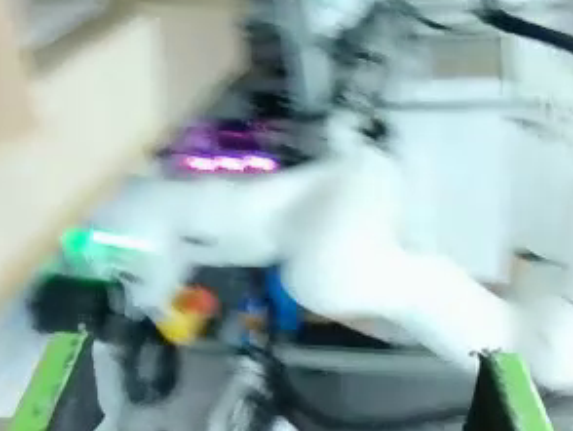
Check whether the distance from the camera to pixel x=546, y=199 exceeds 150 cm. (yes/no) Yes.
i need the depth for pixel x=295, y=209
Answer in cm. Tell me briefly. Measured from the camera, pixel x=295, y=209 is 86 cm away.
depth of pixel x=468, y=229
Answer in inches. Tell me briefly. From the lens, pixel x=468, y=229 is about 80 in away.
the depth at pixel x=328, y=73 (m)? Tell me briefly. Pixel x=328, y=73 has a depth from the camera of 1.99 m.
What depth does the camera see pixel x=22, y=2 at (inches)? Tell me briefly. The distance from the camera to pixel x=22, y=2 is 22 in.
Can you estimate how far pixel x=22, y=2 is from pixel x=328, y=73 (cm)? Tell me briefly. The vector from pixel x=328, y=73 to pixel x=22, y=2 has a length of 149 cm.
